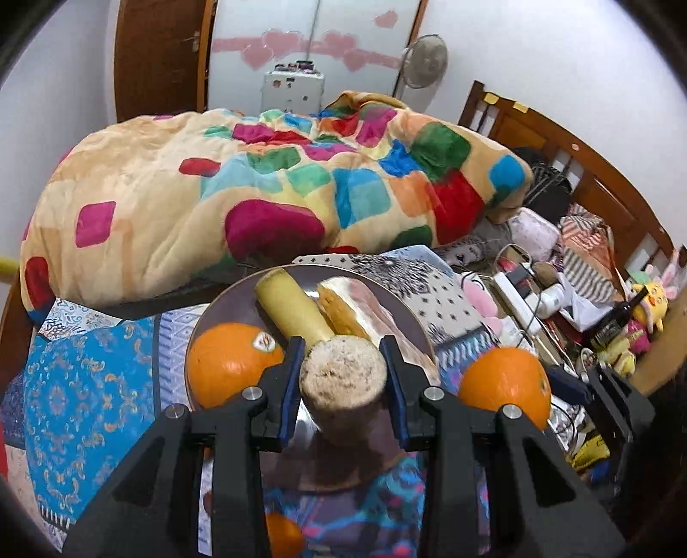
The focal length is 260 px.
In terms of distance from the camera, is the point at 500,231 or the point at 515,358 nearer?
the point at 515,358

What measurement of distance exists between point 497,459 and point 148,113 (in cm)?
274.7

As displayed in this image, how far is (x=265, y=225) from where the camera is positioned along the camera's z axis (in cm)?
34.4

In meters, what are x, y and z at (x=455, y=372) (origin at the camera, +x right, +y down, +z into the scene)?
(0.102, 0.087, 0.215)

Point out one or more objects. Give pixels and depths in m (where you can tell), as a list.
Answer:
- patchwork blanket [258, 188]: 0.383 m
- brown plate [202, 327]

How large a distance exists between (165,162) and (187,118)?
0.342 meters

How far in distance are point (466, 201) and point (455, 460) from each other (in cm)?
55.8

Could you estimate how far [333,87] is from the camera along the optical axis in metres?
1.569

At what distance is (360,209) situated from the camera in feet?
1.562

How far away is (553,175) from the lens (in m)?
0.755

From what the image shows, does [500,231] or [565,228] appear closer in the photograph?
[500,231]

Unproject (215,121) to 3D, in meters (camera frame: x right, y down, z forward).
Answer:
(-0.390, -0.469, 0.627)

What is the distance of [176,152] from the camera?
460 mm

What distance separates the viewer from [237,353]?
13.7 cm

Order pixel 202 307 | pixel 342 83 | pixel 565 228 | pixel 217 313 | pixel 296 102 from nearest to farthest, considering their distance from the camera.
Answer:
pixel 217 313 → pixel 202 307 → pixel 565 228 → pixel 296 102 → pixel 342 83

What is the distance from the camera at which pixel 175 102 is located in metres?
1.564

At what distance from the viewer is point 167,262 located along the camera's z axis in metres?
0.316

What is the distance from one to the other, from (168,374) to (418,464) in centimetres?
20.8
